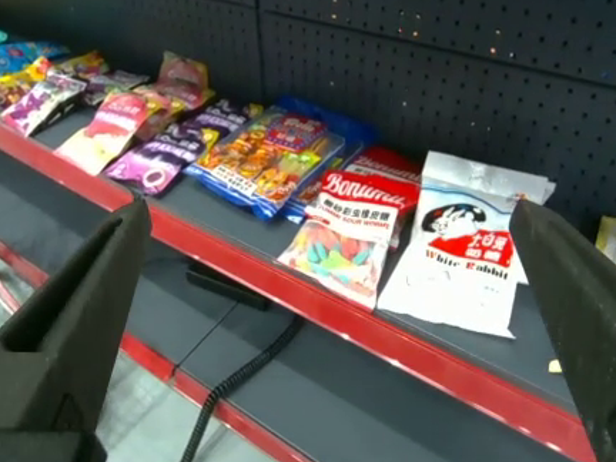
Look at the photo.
The distance from the camera to the surface at x=17, y=91 is 85.4 cm.
In this photo, of the surface at x=93, y=37 and the surface at x=438, y=129, the one closer to the camera is the surface at x=438, y=129.
The front-to-back separation from the surface at x=495, y=304 back to the surface at x=345, y=384 is 39.8 cm.
Along the camera's viewing axis, the surface at x=123, y=42 is 95.2 cm out.
The real-world distance between the surface at x=438, y=129 and the surface at x=93, y=37 is approximately 76.9 cm.
From where the picture was taken, the surface at x=93, y=24 is about 97.2 cm away.
